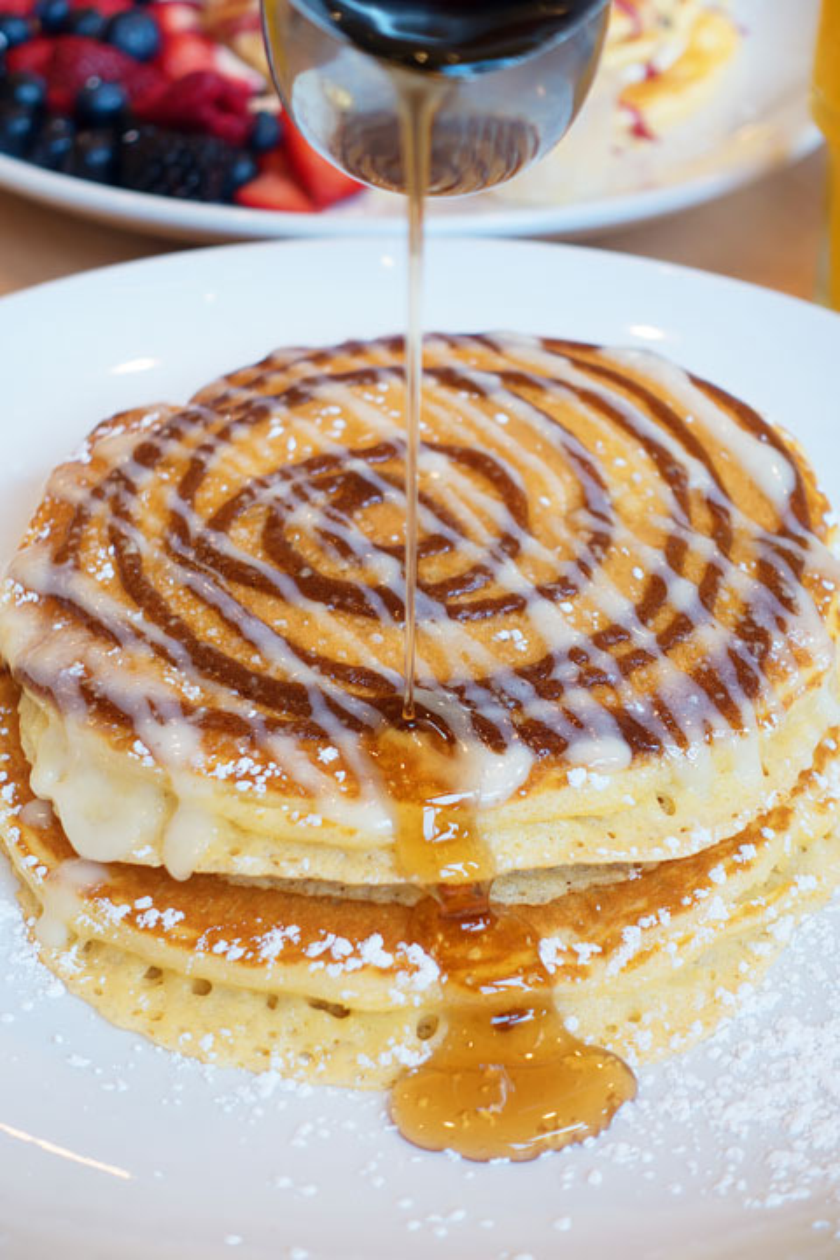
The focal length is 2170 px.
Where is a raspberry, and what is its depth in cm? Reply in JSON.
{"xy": [95, 65], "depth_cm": 49.8}
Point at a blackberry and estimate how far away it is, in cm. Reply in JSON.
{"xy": [175, 163], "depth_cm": 45.5}
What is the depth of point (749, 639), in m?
0.325
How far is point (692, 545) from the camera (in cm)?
33.7
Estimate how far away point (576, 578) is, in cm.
33.2
